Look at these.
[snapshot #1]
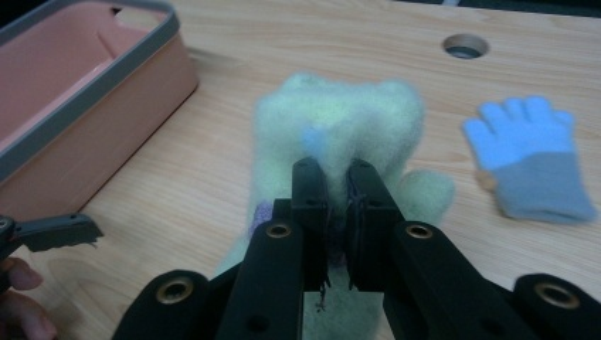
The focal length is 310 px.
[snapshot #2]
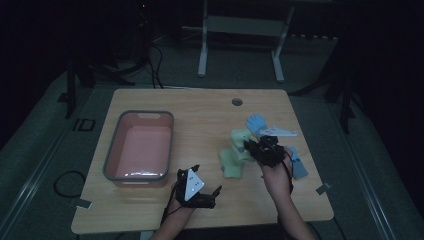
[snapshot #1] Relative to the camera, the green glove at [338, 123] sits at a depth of 3.5 inches.
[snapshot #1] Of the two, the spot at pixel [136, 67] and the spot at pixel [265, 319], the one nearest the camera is the spot at pixel [265, 319].
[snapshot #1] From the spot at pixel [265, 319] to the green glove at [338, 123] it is 2.2 inches.
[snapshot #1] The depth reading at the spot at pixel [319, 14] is 17.1 inches.
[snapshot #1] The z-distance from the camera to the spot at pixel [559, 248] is 8.4 inches.
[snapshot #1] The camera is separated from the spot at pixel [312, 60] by 14.8 inches.
